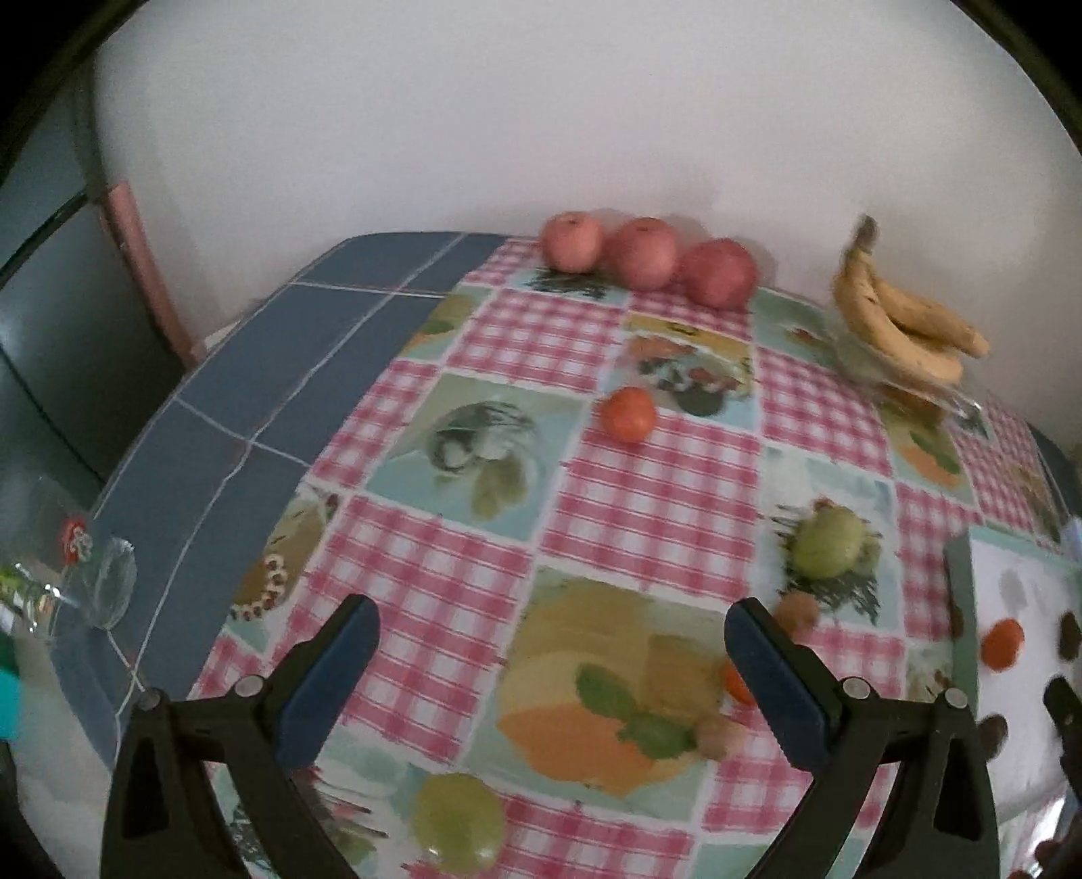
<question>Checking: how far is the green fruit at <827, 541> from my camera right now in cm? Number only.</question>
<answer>19.1</answer>
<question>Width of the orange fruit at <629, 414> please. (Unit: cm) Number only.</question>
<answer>3.8</answer>
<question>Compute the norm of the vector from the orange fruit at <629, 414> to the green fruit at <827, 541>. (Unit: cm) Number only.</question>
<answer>14.0</answer>
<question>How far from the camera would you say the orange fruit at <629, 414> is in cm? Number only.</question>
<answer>24.8</answer>
